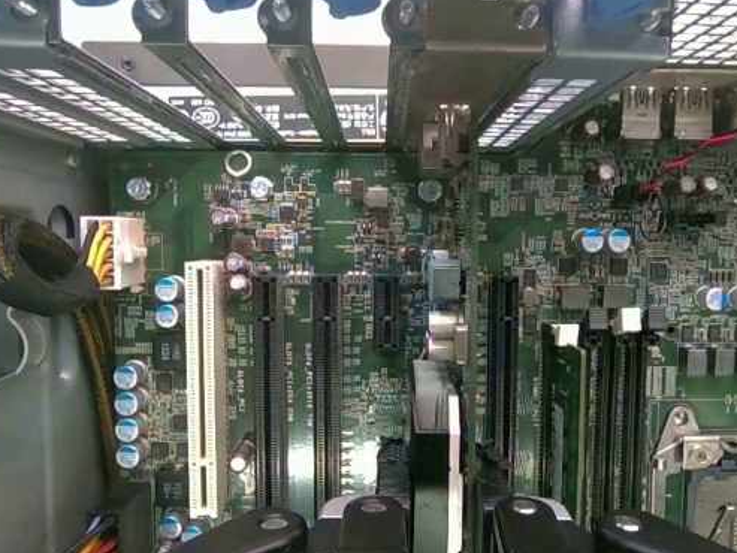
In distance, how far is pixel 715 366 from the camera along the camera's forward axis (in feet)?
0.673

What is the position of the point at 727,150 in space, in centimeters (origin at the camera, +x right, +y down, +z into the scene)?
(12.4, -4.4, 19.4)

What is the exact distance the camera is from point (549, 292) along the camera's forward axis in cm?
20.6

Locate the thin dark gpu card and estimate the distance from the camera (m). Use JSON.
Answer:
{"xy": [437, 434], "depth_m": 0.134}

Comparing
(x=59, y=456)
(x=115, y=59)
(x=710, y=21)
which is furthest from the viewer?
(x=59, y=456)

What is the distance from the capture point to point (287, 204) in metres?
0.207

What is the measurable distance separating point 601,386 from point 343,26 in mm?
161

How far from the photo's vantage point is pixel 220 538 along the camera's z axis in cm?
9.5

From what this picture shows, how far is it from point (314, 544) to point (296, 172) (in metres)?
0.135

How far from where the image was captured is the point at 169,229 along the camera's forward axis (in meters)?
0.208

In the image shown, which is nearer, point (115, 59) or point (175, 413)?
point (115, 59)

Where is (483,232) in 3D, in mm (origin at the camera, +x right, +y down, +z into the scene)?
(41, -16, 206)

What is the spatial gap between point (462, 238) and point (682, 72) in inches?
3.39

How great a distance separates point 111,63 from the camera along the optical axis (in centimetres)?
11.2

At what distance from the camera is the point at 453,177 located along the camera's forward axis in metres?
0.205

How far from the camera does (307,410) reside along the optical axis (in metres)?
0.210

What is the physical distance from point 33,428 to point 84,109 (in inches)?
3.73

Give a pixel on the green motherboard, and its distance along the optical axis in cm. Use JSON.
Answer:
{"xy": [367, 241], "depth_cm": 20.7}

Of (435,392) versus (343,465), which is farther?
(343,465)
